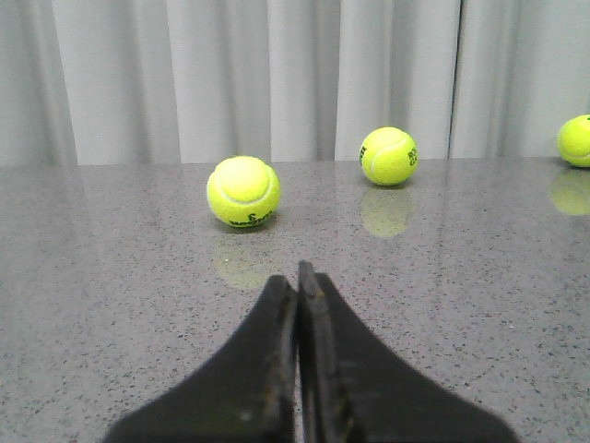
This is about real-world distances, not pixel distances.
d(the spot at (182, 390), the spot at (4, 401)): 23.6 centimeters
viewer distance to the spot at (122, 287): 35.0 centimeters
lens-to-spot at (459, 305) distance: 30.2 centimeters
